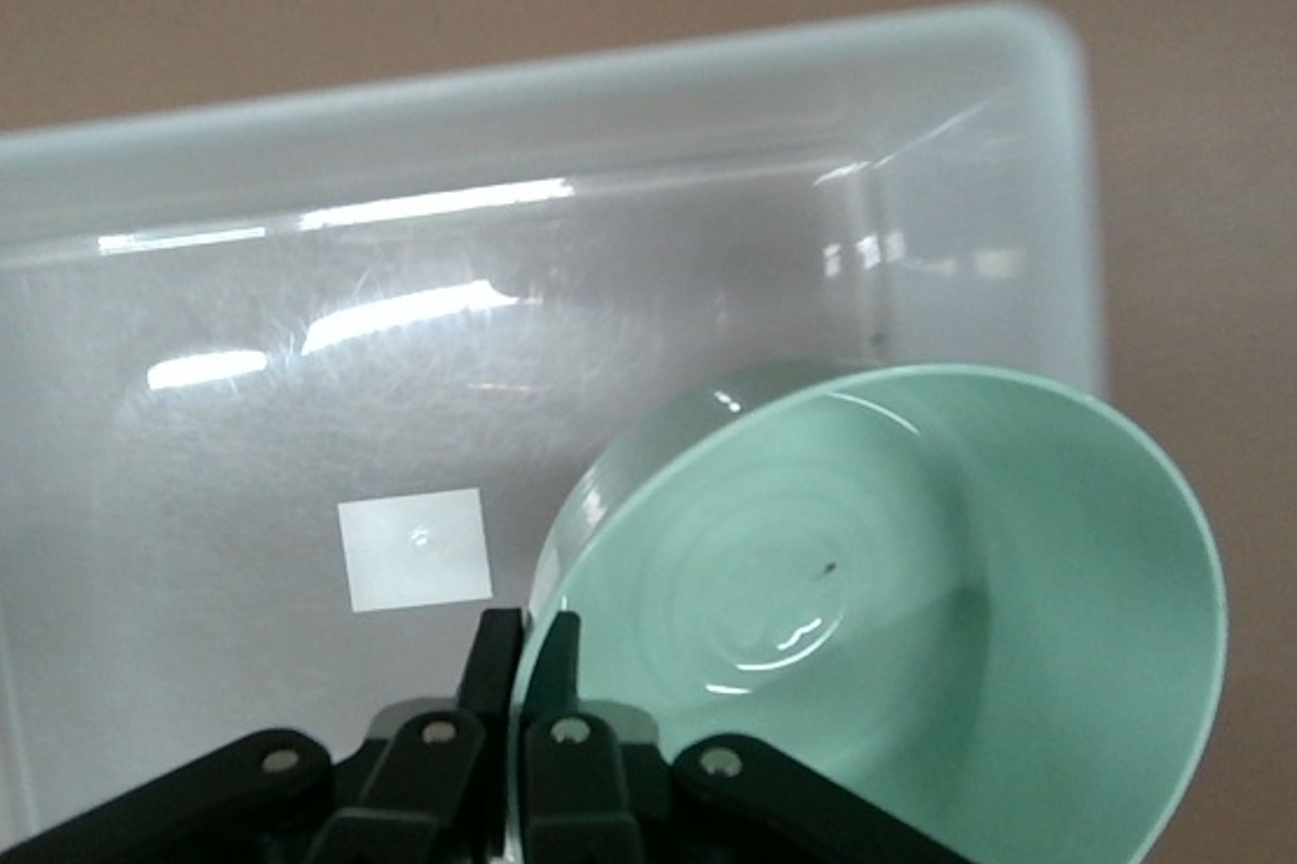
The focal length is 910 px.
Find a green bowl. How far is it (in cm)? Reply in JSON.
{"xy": [932, 579], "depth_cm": 19.2}
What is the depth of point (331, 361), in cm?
28.8
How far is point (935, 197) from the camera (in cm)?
24.2
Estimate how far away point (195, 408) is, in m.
0.29
